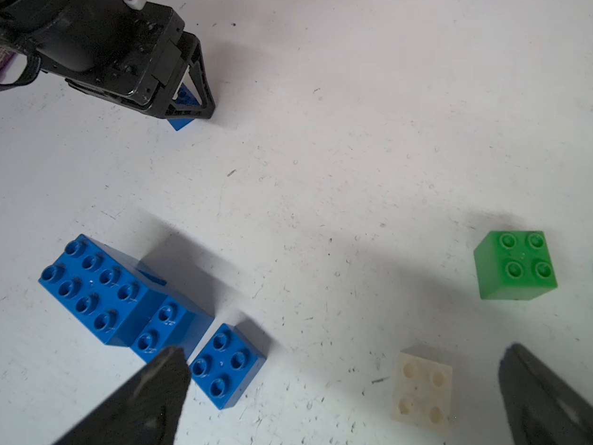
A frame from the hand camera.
**Question:** What's the minimum gripper opening that fits around the loose blue cube at column 227, row 363? [cm] Digits only.
**Answer:** 3.5

**Question:** What's the minimum gripper opening that fits around the white brick at column 422, row 388? [cm] Digits only.
**Answer:** 3.2

**Question:** What's the distance to the white brick at column 422, row 388 from the camera position? [cm] Digits only.
**Answer:** 17.7

**Question:** How far into the scene is the stepped blue block at column 99, row 287, counting from the camera? [cm] Digits only.
**Answer:** 18.1

